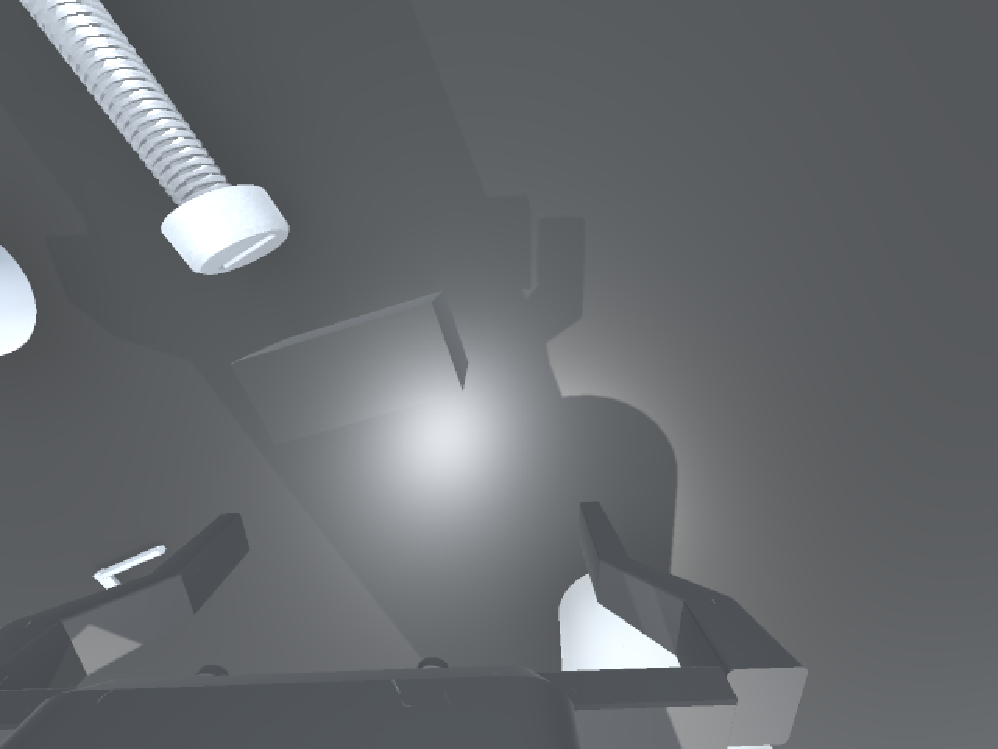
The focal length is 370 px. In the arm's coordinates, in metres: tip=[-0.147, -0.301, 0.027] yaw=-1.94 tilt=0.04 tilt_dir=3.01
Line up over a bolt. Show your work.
Bolt: at (162, 142)
Where the gripper would land: (432, 456)
Offset right in the image ~ -0.059 m
Offset up in the image ~ 0.112 m
Image right, in the arm's axes = (cos(yaw), sin(yaw)) = (cos(-1.94), sin(-1.94)) = (-0.361, -0.933)
Image up, in the arm's axes = (-sin(yaw), cos(yaw)) = (0.933, -0.361)
Move = offset right * image right + offset up * image up = -0.059 * (-0.361, -0.933) + 0.112 * (0.933, -0.361) = (0.126, 0.015) m
Target = tip + move = (-0.147, -0.301) + (0.126, 0.015) = (-0.021, -0.286) m
Length of the move = sqrt(0.126**2 + 0.015**2) = 0.127 m
Lined up before the move (within 0.02 m)? 0.127 >= 0.02, so no
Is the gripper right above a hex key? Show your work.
Hex key: at (108, 573)
Where the gripper would land: (432, 456)
Offset right in the image ~ -0.150 m
Offset up in the image ~ -0.052 m
Image right, in the arm's axes = (cos(yaw), sin(yaw)) = (cos(-1.94), sin(-1.94)) = (-0.361, -0.933)
Image up, in the arm's axes = (-sin(yaw), cos(yaw)) = (0.933, -0.361)
Move = offset right * image right + offset up * image up = -0.150 * (-0.361, -0.933) + (-0.052) * (0.933, -0.361) = (0.006, 0.159) m
Target = tip + move = (-0.147, -0.301) + (0.006, 0.159) = (-0.141, -0.142) m
Length of the move = sqrt(0.006**2 + 0.159**2) = 0.159 m
Lined up (within 0.02 m)? 0.159 >= 0.02, so no
